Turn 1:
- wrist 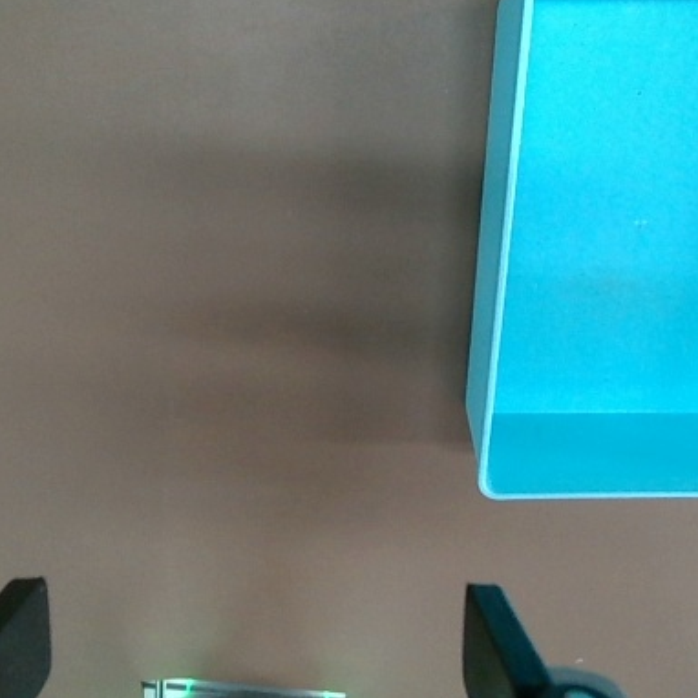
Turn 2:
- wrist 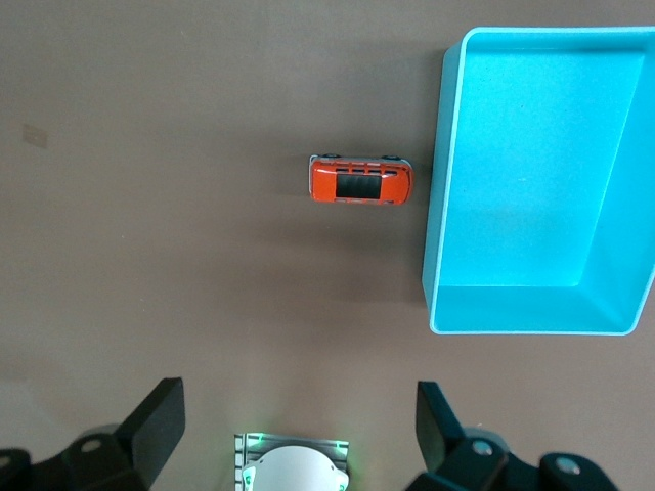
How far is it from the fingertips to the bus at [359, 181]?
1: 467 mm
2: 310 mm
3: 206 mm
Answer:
2
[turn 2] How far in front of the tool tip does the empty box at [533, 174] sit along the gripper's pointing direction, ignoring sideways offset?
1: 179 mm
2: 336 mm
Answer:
2
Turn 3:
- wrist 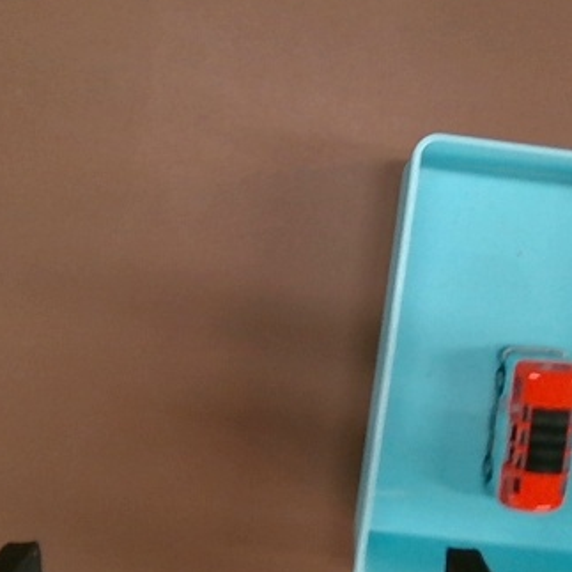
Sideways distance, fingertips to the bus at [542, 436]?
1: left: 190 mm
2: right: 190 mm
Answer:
2
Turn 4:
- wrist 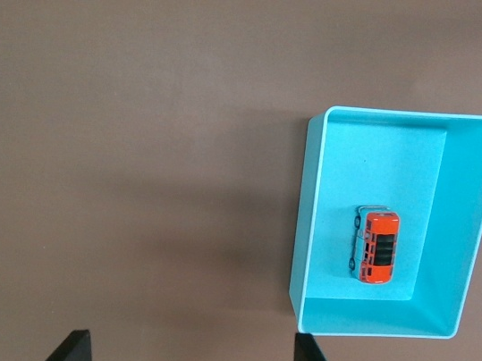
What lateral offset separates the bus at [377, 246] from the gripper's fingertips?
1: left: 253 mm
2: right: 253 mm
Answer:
2
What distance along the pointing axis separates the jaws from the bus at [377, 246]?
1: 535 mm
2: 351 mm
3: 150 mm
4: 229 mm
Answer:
2
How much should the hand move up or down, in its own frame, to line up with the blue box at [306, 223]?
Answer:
up: 11 mm
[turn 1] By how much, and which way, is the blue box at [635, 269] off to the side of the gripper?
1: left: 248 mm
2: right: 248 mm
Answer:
2
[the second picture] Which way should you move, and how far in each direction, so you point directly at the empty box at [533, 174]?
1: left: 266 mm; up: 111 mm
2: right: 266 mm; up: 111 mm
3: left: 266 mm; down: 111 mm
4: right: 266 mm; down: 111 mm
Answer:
2
